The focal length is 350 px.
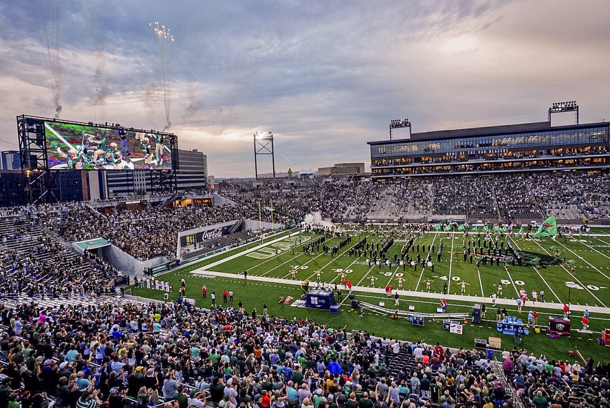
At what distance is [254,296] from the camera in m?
23.3

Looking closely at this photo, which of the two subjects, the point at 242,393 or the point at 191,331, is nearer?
the point at 242,393

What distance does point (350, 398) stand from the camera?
24.9ft

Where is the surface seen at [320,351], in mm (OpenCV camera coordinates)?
(534, 5052, 12127)

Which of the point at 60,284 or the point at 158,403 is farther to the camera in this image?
the point at 60,284

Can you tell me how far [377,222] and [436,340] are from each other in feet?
124

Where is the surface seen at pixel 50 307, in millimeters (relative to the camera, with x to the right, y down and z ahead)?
(-11466, 4664, 16360)

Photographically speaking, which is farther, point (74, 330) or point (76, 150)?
point (76, 150)

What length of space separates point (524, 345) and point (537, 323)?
267cm

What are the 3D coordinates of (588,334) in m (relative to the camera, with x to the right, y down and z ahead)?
(12.66, 5.81, 15.23)

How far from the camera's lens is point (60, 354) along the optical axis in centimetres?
981

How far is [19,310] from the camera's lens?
49.8 feet

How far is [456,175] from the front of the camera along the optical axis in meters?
73.7

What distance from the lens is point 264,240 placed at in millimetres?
43642

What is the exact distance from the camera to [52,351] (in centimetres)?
993

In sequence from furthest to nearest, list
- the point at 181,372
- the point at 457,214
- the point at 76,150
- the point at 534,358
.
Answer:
1. the point at 457,214
2. the point at 76,150
3. the point at 534,358
4. the point at 181,372

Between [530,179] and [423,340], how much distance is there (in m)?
58.4

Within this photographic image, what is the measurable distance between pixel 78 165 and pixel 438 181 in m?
58.6

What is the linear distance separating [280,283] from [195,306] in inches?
243

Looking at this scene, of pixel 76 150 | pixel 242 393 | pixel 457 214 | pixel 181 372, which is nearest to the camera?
pixel 242 393

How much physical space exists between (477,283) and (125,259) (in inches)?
1127

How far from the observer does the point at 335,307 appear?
1950 cm

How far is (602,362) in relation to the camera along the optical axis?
1221cm
